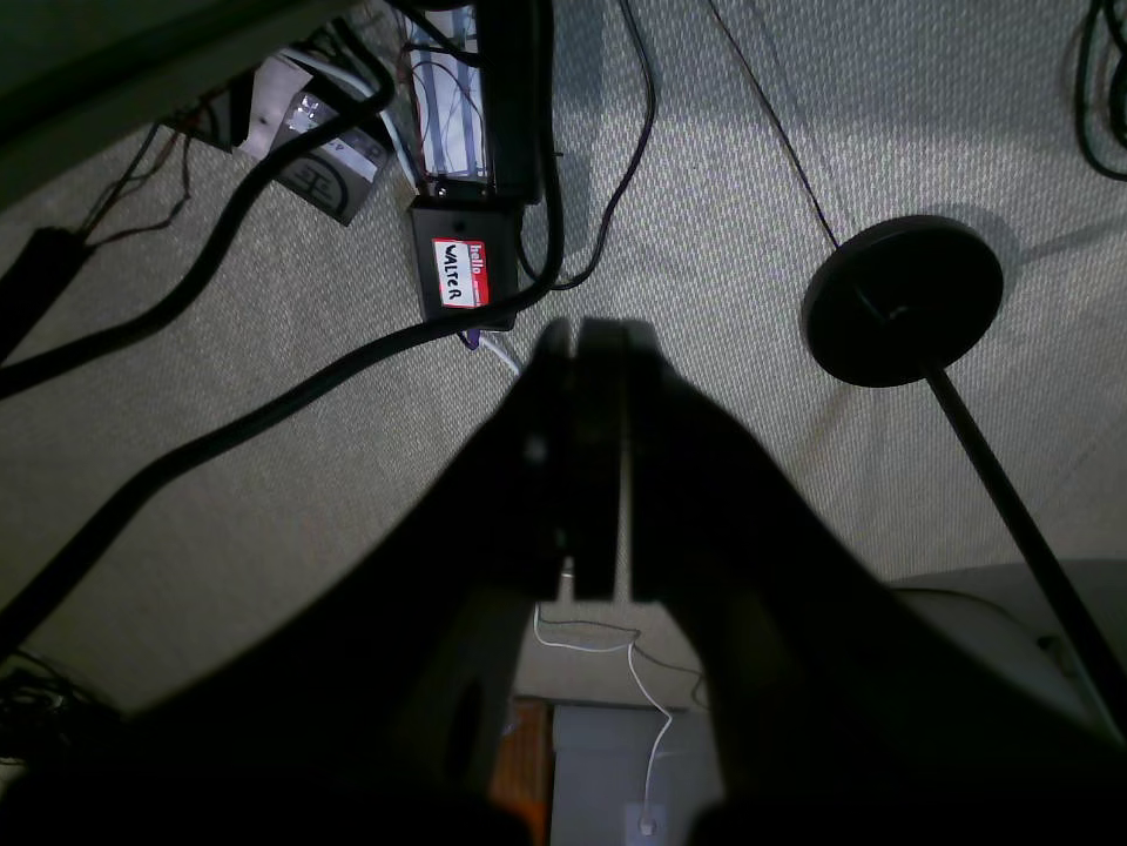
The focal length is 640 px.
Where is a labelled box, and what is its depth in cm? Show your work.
Pixel: (461, 274)
Endpoints: (463, 201), (463, 308)
Span in the image = 308 − 201 = 107 px
Physical span ≈ 9.7 cm
Distance from the camera = focal length × physical span ÷ span in the image = 640 × 9.7 ÷ 107 = 58.0 cm
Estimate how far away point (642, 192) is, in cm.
58.1
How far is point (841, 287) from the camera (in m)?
0.634
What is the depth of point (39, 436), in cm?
76.1
